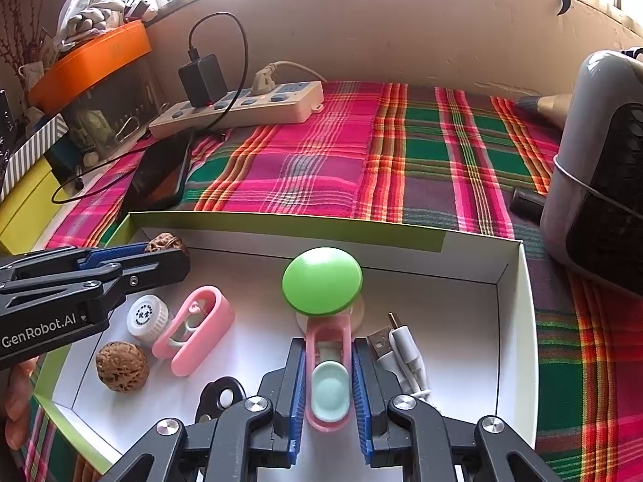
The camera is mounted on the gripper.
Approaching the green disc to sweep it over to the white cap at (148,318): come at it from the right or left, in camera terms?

Right.

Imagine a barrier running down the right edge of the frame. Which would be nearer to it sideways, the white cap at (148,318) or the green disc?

The green disc.

